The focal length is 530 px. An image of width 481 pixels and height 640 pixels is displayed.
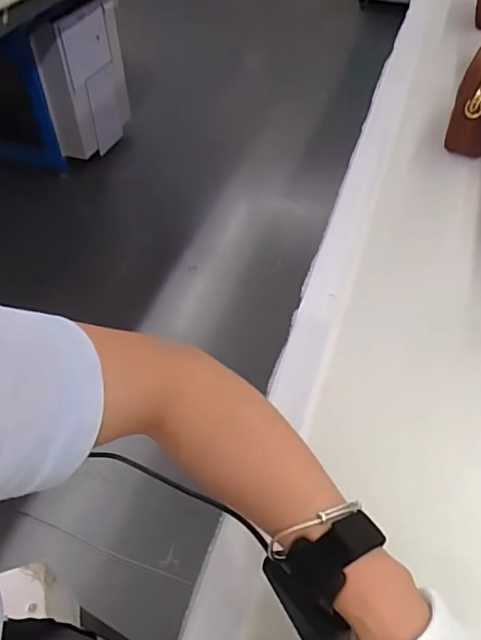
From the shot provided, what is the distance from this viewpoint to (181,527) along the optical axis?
1175 mm

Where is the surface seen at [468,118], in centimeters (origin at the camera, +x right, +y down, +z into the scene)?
(31.0, -26.6, 73.3)

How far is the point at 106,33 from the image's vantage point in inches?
80.99

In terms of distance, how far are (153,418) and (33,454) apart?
3.41 inches

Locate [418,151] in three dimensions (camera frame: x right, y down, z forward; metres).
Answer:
(0.271, -0.247, 0.818)

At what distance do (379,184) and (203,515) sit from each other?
812 mm

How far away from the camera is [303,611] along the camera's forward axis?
31.2 centimetres

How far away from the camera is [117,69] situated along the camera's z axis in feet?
7.335

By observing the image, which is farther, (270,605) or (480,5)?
(480,5)

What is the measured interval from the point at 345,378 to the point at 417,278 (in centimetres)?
15.9

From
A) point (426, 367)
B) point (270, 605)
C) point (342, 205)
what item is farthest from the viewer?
point (342, 205)

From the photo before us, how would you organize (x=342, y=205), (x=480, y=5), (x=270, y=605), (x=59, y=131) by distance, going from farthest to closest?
(x=59, y=131)
(x=480, y=5)
(x=342, y=205)
(x=270, y=605)

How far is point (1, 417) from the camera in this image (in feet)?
0.752

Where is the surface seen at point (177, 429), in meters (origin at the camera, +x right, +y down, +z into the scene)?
(-0.038, 0.069, 0.319)

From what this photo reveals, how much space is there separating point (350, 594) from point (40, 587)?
45.1 centimetres

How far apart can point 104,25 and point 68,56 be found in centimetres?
30.7

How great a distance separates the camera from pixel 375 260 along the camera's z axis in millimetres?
669

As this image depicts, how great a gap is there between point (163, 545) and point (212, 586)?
0.853 m

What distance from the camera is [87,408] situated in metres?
0.273

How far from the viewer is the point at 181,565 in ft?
3.674

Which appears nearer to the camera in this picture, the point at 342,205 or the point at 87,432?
the point at 87,432

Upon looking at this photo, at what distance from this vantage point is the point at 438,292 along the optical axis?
647mm

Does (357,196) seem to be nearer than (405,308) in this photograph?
No
